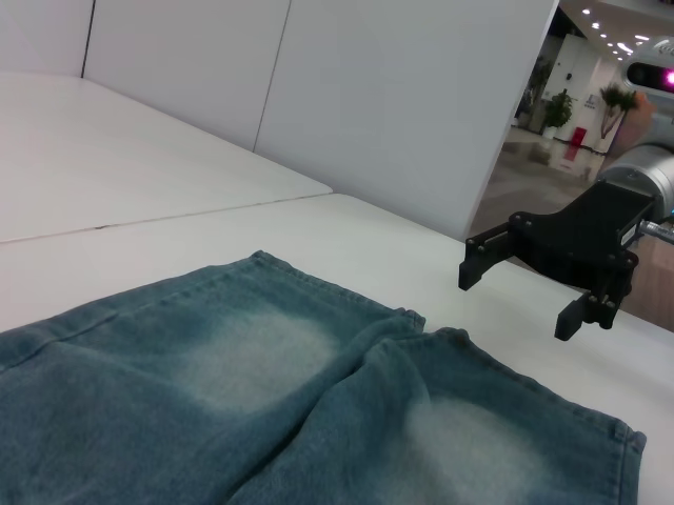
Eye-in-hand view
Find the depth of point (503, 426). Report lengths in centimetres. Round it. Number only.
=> 46
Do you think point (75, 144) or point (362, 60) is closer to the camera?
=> point (75, 144)
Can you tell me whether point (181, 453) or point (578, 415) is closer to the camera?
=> point (181, 453)
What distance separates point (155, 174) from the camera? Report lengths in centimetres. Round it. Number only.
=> 81
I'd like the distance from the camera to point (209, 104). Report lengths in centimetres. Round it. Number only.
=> 112
